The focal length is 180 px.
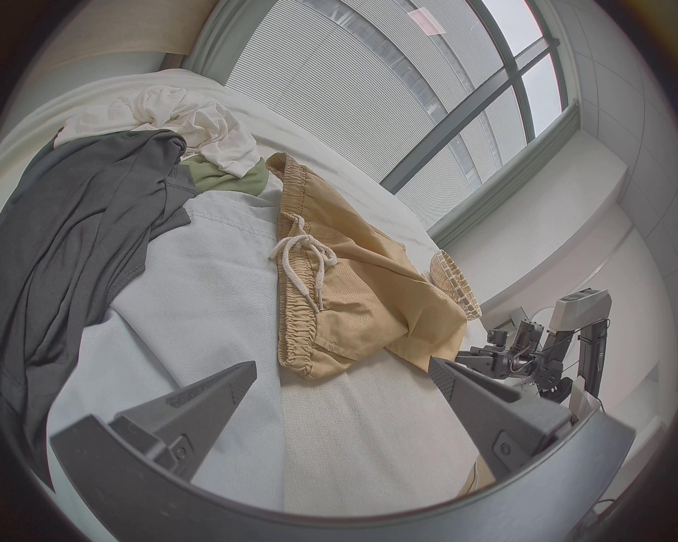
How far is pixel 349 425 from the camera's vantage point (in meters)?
0.145

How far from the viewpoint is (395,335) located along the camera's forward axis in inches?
8.97

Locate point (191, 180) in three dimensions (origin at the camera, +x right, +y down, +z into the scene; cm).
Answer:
(-17.5, -10.9, 16.7)

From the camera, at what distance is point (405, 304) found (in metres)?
0.245

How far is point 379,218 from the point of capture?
0.602 metres

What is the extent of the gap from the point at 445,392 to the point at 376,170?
152.7cm

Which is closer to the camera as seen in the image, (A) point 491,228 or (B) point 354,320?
(B) point 354,320

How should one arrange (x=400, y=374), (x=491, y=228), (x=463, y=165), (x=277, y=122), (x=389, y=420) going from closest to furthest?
1. (x=389, y=420)
2. (x=400, y=374)
3. (x=277, y=122)
4. (x=463, y=165)
5. (x=491, y=228)

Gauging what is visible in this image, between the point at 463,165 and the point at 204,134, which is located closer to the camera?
the point at 204,134

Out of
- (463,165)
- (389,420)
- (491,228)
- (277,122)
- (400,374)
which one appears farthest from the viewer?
(491,228)

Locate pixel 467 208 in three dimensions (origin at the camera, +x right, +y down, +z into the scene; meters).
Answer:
(1.266, -0.617, 1.503)

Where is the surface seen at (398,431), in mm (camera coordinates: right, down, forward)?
(74, 196, 173)

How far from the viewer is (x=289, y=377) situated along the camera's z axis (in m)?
0.145

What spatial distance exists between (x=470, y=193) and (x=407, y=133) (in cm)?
95.4

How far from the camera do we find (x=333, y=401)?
0.507ft

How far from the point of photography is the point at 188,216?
129 mm

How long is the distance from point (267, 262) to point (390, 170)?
1.489 m

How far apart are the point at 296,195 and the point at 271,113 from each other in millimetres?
789

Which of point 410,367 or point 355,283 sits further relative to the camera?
point 410,367

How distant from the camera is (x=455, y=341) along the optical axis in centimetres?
28.4

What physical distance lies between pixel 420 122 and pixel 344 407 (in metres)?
1.635

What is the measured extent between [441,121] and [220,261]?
1717 mm

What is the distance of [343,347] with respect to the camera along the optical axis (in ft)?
0.585
